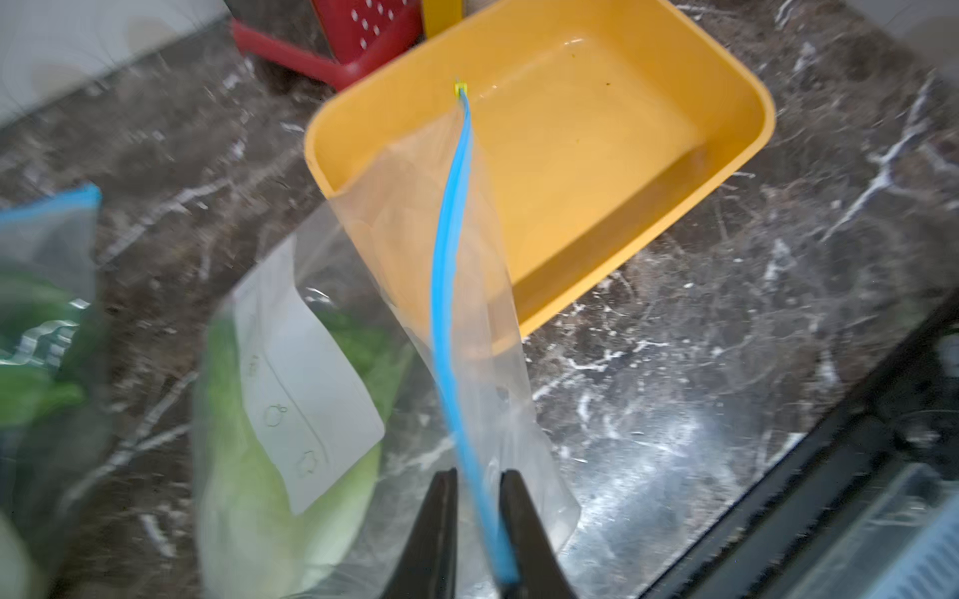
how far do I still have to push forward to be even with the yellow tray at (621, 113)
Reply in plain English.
350 mm.
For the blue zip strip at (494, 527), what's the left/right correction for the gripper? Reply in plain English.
About 4 mm to the right.
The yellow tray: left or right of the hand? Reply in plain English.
Right, as far as I can tell.
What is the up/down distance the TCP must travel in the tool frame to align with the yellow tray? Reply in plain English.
Just 92 mm up.
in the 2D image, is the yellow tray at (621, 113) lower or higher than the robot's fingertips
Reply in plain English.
The yellow tray at (621, 113) is higher in the 2D image.
